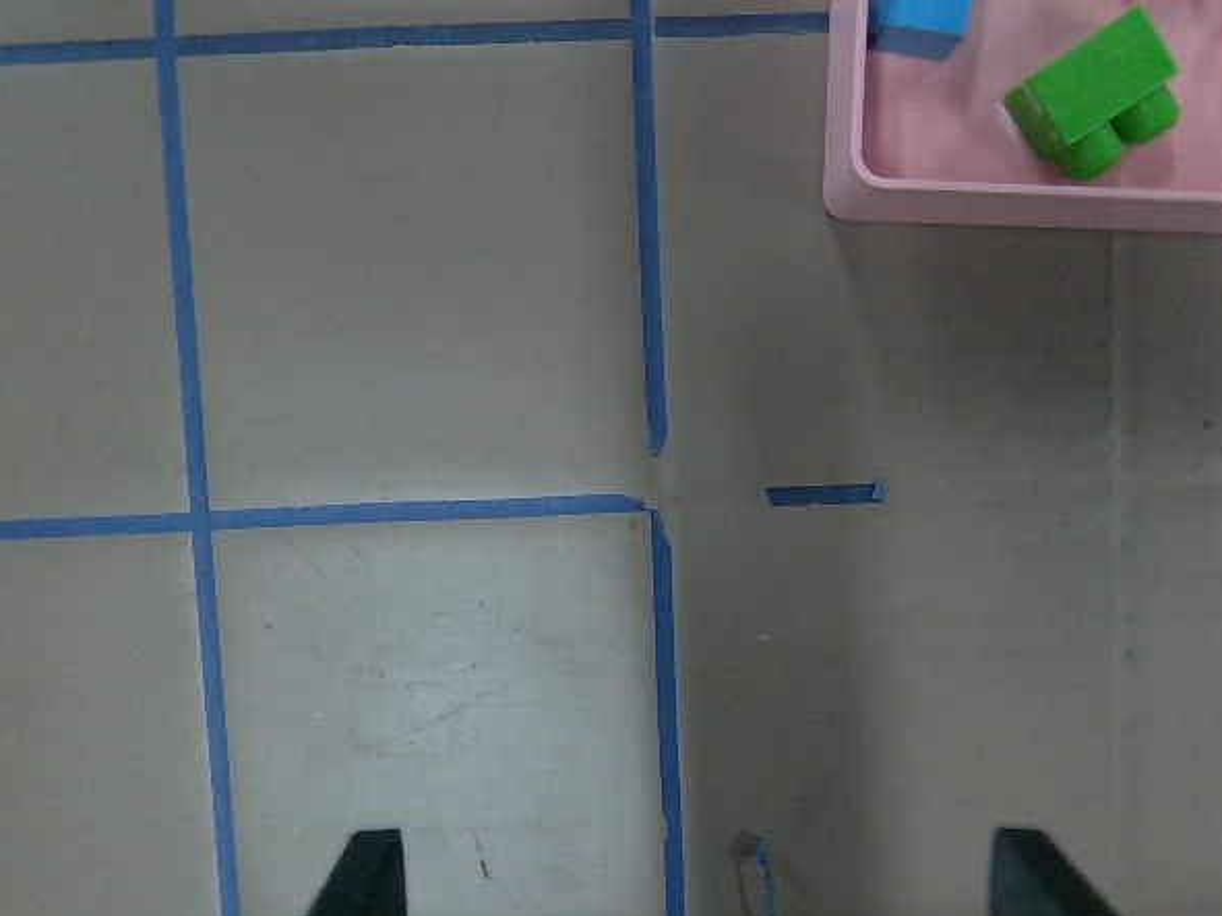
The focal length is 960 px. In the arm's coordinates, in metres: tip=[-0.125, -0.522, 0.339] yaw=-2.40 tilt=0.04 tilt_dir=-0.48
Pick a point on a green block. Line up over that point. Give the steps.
Green block: at (1101, 98)
Going straight down, the gripper lands at: (663, 563)
Offset right in the picture ≈ 0.206 m
Offset up in the picture ≈ 0.225 m
Picture right, in the arm's axes = (cos(yaw), sin(yaw)) = (cos(-2.40), sin(-2.40)) = (-0.737, -0.675)
Picture up, in the arm's axes = (-sin(yaw), cos(yaw)) = (0.675, -0.737)
Move = offset right * picture right + offset up * picture up = 0.206 * (-0.737, -0.675) + 0.225 * (0.675, -0.737) = (0.000, -0.305) m
Goal = tip + move = (-0.125, -0.522) + (0.000, -0.305) = (-0.125, -0.827) m
Distance to move = sqrt(0.000^2 + (-0.305)^2) = 0.305 m
Lined up to begin with (within 0.02 m)? 0.305 >= 0.02, so no
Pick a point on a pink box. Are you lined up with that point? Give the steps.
Pink box: at (925, 145)
Going straight down, the gripper lands at: (663, 563)
Offset right in the picture ≈ 0.133 m
Offset up in the picture ≈ 0.213 m
Picture right, in the arm's axes = (cos(yaw), sin(yaw)) = (cos(-2.40), sin(-2.40)) = (-0.737, -0.675)
Picture up, in the arm's axes = (-sin(yaw), cos(yaw)) = (0.675, -0.737)
Move = offset right * picture right + offset up * picture up = 0.133 * (-0.737, -0.675) + 0.213 * (0.675, -0.737) = (0.046, -0.247) m
Goal = tip + move = (-0.125, -0.522) + (0.046, -0.247) = (-0.079, -0.769) m
Distance to move = sqrt(0.046^2 + (-0.247)^2) = 0.251 m
Lined up (within 0.02 m)? 0.251 >= 0.02, so no
